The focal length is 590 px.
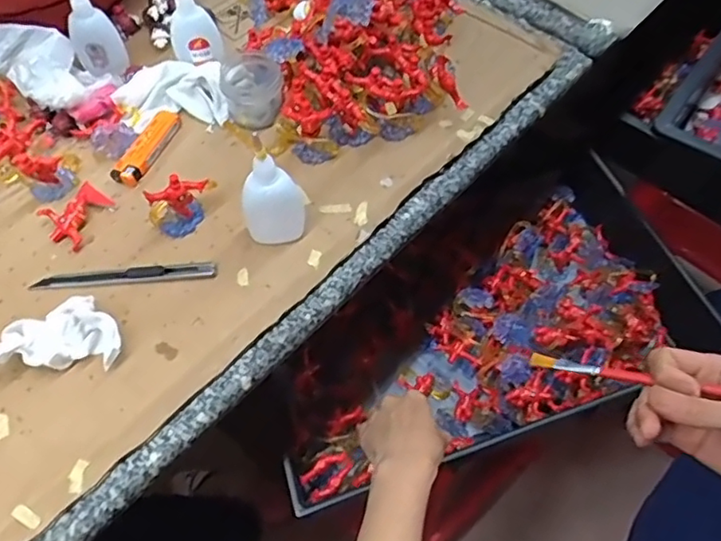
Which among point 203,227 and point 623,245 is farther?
point 623,245

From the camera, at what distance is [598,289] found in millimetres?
708

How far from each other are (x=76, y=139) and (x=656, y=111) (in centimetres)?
71.6

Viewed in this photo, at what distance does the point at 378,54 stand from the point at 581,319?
1.125ft

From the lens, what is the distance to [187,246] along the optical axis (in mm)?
465

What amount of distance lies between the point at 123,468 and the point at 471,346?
0.383 metres

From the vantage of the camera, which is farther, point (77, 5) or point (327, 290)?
point (77, 5)

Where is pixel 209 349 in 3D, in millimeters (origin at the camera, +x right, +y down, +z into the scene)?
(-108, 56, 420)

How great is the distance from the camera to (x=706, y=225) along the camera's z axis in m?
0.807

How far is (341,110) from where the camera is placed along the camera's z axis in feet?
1.609

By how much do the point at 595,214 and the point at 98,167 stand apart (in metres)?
0.623

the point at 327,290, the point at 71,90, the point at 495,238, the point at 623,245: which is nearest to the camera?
the point at 327,290

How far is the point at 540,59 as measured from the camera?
0.578 metres

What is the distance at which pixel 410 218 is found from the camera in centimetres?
48.5

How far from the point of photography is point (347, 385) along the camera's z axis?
25.55 inches

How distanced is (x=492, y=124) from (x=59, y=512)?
1.470ft

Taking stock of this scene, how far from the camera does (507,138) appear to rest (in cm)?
53.3

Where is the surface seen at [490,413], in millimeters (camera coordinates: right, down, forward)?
(136, 150, 624)

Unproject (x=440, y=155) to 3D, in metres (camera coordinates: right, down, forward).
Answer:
(0.069, -0.099, 0.511)

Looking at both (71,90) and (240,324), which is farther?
(71,90)

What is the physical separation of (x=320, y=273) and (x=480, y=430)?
11.40 inches

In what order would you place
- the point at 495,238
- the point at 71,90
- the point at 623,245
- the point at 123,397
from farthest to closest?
1. the point at 623,245
2. the point at 495,238
3. the point at 71,90
4. the point at 123,397

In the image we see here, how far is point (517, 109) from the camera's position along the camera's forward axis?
54.8 centimetres
